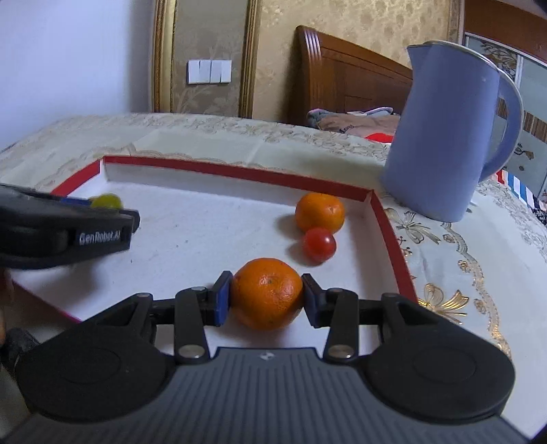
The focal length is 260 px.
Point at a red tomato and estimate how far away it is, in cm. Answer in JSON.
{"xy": [320, 244], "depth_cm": 19.1}
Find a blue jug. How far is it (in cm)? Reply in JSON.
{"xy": [436, 164], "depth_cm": 26.2}
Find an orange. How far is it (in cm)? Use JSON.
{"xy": [266, 298], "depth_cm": 11.3}
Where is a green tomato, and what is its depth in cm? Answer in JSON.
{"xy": [105, 201], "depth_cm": 16.5}
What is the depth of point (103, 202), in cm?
16.3
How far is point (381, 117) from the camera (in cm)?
119.3
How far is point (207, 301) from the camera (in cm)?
9.6
